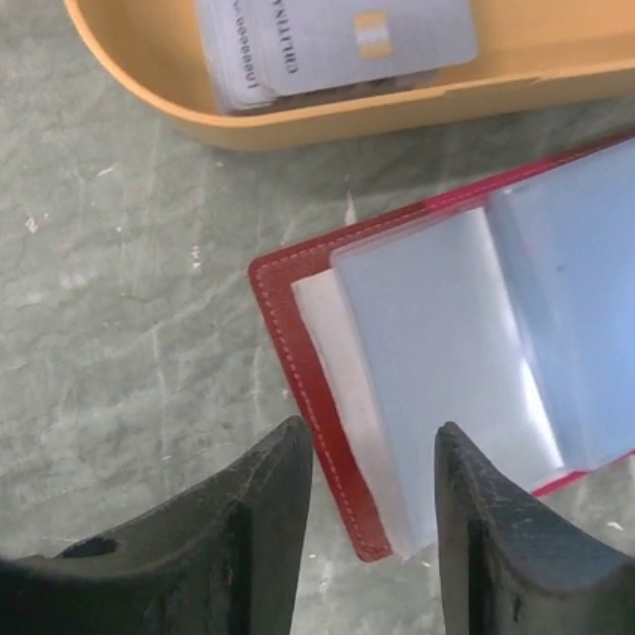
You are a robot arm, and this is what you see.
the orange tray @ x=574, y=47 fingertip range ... 13.8 centimeters
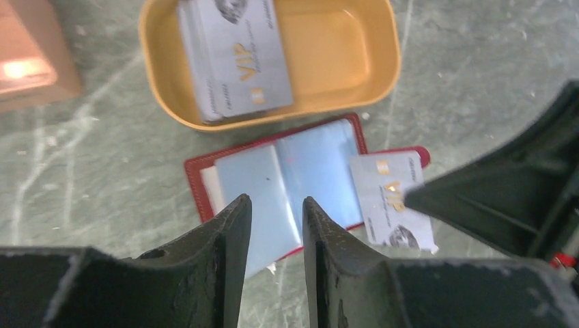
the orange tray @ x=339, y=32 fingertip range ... 18.6 centimeters
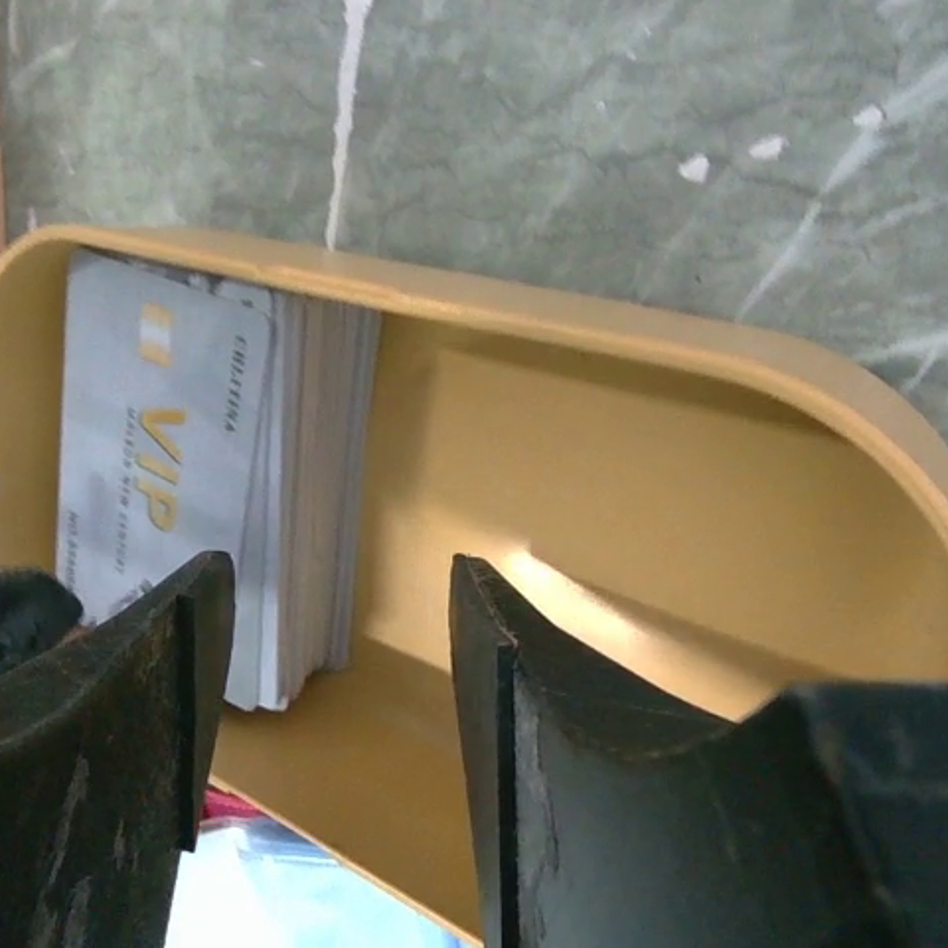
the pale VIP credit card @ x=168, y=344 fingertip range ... 5.5 centimeters
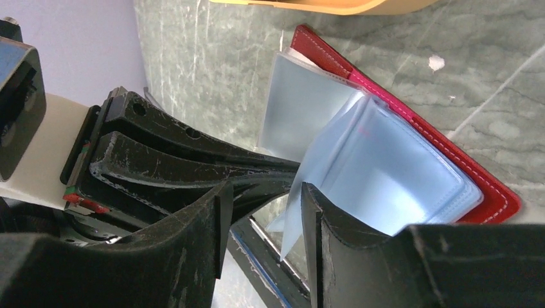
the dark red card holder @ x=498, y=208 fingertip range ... 10.5 centimeters
